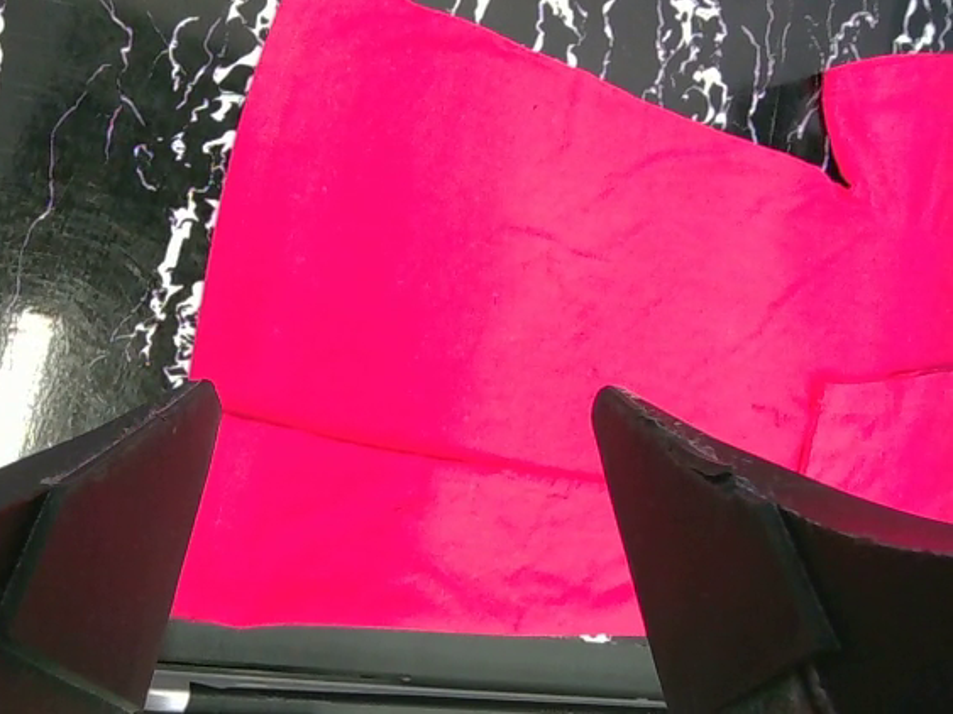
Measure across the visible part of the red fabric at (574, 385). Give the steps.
Actual size ≈ 34.2 cm
Endpoints: (556, 632), (598, 79)
Size in pixels = √((598 − 556)² + (632 − 79)²) = 555 px
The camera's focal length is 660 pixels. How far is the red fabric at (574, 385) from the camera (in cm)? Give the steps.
Distance from the camera = focal length × actual size ÷ size in pixels = 660 × 34.2 ÷ 555 = 40.7 cm
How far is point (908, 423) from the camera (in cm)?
51.3
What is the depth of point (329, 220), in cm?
34.9
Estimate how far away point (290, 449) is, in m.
0.338
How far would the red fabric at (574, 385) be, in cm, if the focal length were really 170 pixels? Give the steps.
Distance from the camera = focal length × actual size ÷ size in pixels = 170 × 34.2 ÷ 555 = 10.5 cm
